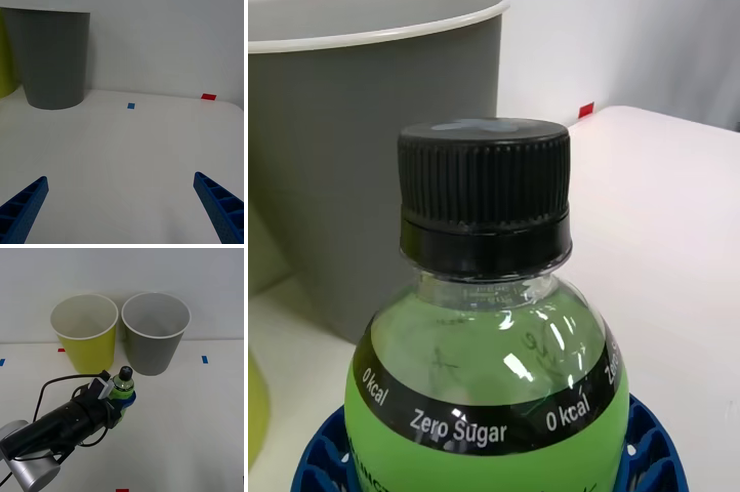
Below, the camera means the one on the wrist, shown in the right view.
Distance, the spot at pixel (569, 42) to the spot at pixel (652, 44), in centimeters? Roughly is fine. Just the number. 22
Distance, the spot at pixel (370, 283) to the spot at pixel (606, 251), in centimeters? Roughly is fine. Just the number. 24
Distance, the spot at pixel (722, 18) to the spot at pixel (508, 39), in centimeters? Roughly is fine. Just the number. 56
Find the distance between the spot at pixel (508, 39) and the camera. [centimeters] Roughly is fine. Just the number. 50
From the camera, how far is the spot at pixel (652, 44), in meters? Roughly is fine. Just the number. 0.69
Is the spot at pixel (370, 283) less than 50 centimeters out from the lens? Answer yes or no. Yes
